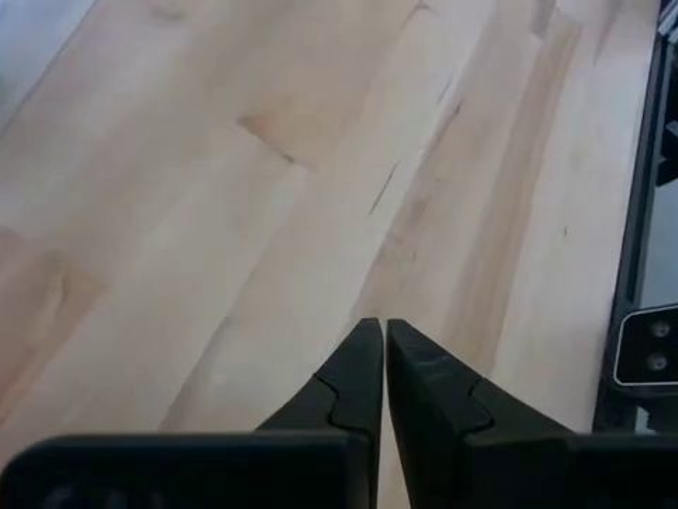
Q1. Which is at less depth: the spot at pixel [500, 23] or the spot at pixel [403, 299]?
A1. the spot at pixel [403, 299]

Q2. distance from camera to the spot at pixel [386, 311]? A rough figure will do.
A2. 21 cm

Q3. Estimate the camera's range to the spot at pixel [65, 351]. A rough figure will do.
A3. 16 cm

Q4. i need the depth for the spot at pixel [16, 417]
A rough figure will do.
A4. 15 cm

